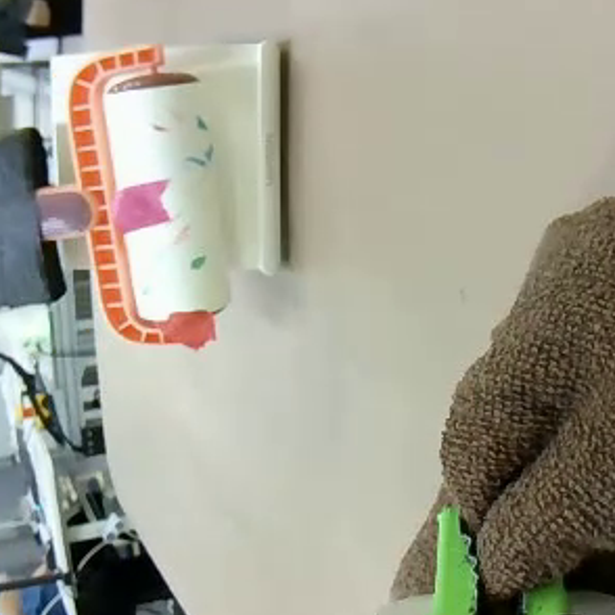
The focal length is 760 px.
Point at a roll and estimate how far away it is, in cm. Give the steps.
Pixel: (170, 216)
Edge pixels: (151, 76), (181, 313)
Size in the image = sqrt((181 - 151)**2 + (313 - 76)**2) = 239 px
Physical size ~ 9.9 cm
Distance = focal length * physical size / size in the image = 760 * 9.9 / 239 = 31.5 cm
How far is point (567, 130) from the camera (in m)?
0.194
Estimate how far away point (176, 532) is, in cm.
60.5
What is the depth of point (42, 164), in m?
0.316
